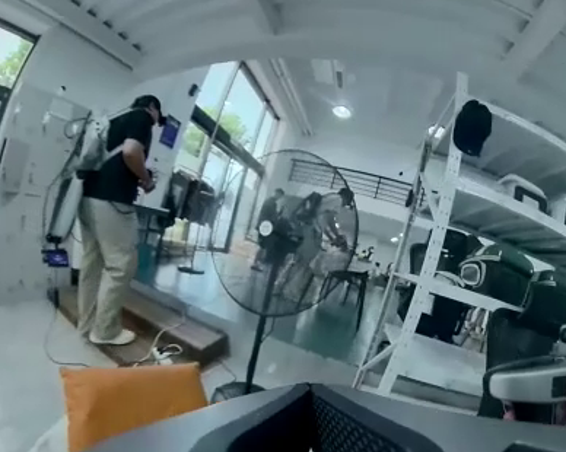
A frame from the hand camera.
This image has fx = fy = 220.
1. Give the pixel coordinates of a person.
(113, 228)
